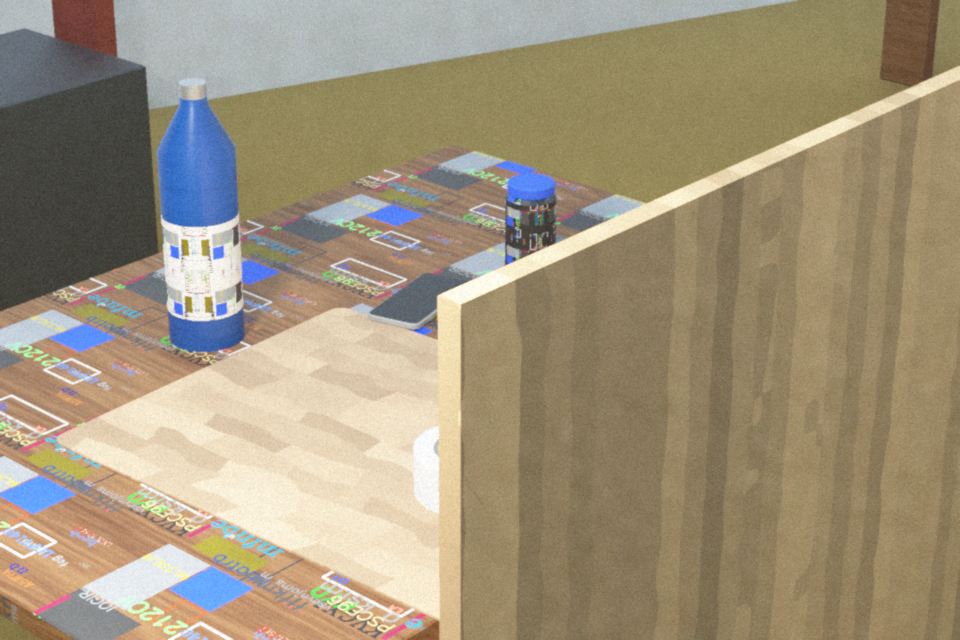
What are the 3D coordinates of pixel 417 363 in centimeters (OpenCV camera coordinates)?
(-7.1, 5.0, 229.0)

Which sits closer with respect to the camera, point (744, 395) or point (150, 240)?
point (744, 395)

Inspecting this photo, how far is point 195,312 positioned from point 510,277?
102.3 centimetres

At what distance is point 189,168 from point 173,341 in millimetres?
224

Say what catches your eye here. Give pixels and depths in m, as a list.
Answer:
- bottle (200, 226): 2.256 m
- phone (414, 302): 2.425 m

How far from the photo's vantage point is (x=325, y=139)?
16.103 feet

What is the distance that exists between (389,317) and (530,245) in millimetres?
219

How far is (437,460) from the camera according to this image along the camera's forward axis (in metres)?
1.980

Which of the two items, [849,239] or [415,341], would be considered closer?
[849,239]

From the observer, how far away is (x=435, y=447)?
201.9cm

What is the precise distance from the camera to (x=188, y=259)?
7.460 ft

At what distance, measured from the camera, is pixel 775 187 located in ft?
5.095

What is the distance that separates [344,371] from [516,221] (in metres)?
0.342

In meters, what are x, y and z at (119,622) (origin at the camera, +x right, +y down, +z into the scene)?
(-0.324, 0.272, 1.807)

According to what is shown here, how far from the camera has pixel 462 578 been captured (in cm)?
138.6

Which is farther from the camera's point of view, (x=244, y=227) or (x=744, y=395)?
(x=244, y=227)

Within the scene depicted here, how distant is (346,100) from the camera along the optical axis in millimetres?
5183

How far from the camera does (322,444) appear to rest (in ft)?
6.927
